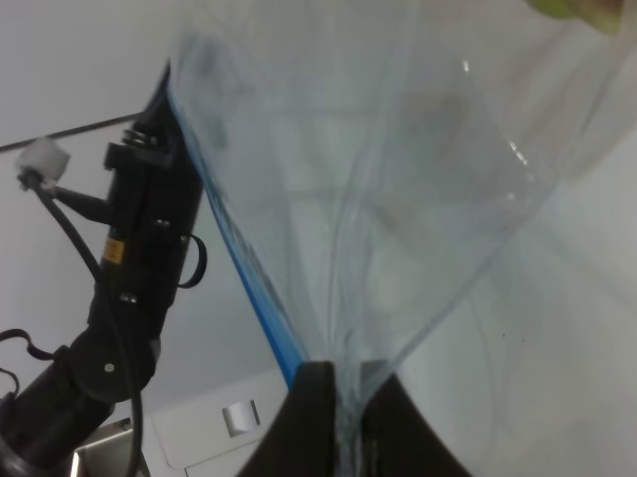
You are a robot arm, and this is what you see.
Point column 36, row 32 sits 57.2 cm from the camera.
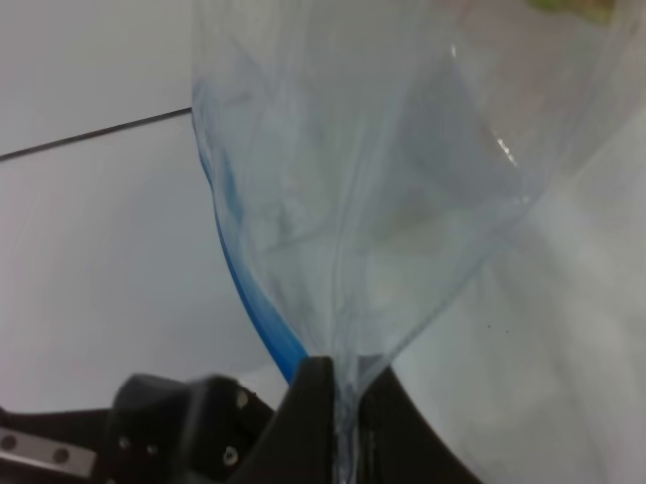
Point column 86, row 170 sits 64.0 cm from the camera.
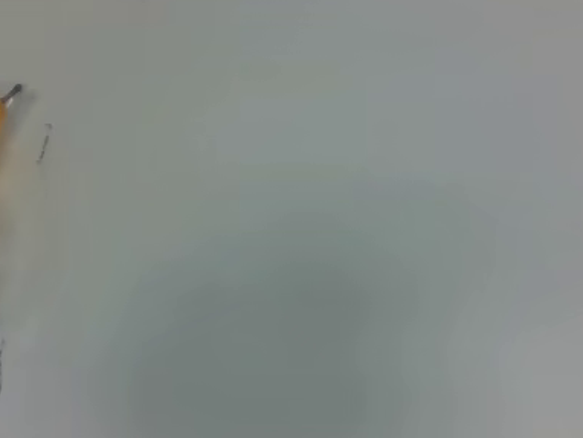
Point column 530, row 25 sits 65.8 cm from the camera.
